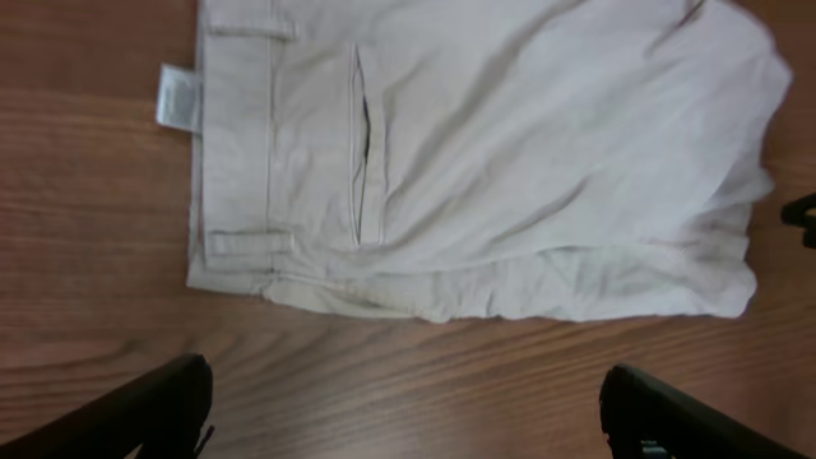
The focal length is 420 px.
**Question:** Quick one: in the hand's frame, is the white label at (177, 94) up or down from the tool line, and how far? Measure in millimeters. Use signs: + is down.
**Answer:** -35

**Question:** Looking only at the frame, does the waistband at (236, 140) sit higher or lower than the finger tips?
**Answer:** higher

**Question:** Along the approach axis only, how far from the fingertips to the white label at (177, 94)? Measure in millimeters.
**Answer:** 202

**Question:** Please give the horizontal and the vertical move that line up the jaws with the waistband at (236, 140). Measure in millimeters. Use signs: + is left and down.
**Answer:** [105, -11]

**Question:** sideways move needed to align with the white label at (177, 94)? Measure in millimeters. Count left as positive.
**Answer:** 147

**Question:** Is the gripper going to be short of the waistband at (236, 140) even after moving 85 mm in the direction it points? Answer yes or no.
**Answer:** yes

